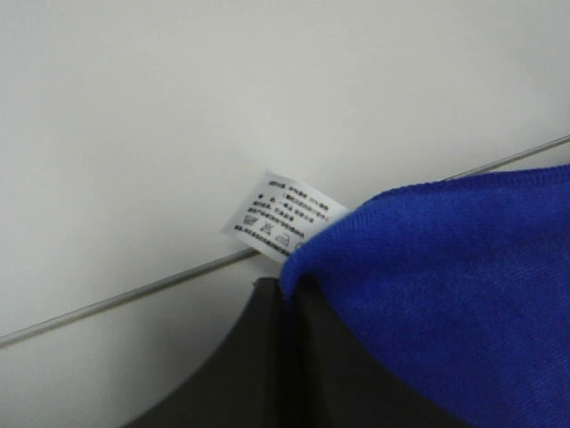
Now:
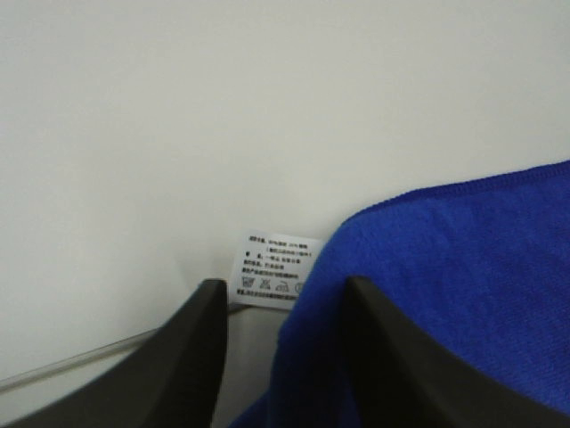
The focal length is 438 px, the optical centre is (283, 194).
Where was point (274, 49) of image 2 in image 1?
[214, 30]
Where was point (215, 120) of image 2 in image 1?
[153, 104]
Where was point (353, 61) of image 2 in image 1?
[290, 44]
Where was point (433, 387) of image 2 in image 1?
on the gripper
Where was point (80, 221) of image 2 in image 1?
[19, 206]
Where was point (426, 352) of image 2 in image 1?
on the gripper
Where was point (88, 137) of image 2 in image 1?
[25, 121]
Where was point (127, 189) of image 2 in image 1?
[66, 173]
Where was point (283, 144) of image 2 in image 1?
[220, 128]
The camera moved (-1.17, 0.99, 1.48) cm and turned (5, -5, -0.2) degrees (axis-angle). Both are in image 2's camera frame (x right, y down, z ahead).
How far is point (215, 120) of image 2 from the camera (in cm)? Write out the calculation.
Same point in image 1: (153, 104)
Lens distortion: small
With the camera's turn undone = (153, 104) rotated by (-5, 5, 0.2) degrees = (195, 144)
Parallax in y = 144 - 120 = 24 px
Pixels from centre = 144 - 194 = -50 px
Depth = (focal length * move down - pixels from centre * move ahead) / parallax = (438 * 0.99 - (-50) * 1.48) / 24 = (433.62 - (-74)) / 24 = 507.62 / 24 = 21.2 cm
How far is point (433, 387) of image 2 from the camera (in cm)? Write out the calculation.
Same point in image 1: it moves with the camera, so can't triangulate
Depth by eye ~ 6.9 cm
